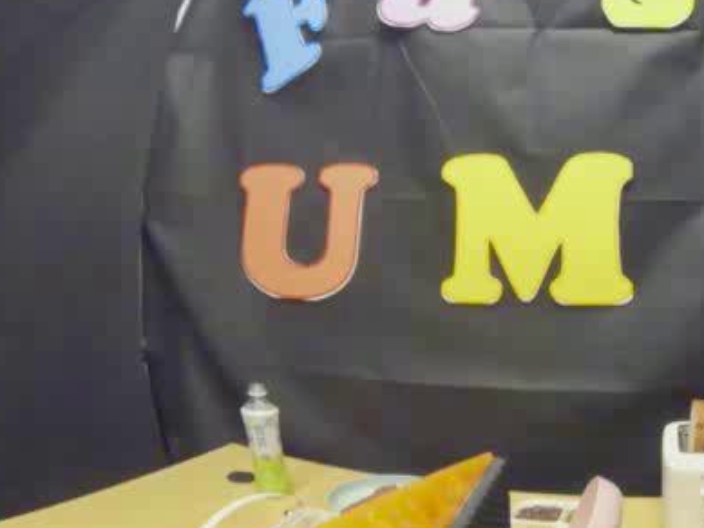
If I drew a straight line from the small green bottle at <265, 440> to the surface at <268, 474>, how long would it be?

66 millimeters.

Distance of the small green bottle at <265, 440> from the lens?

858 millimeters.

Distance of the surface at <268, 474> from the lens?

861 millimeters.

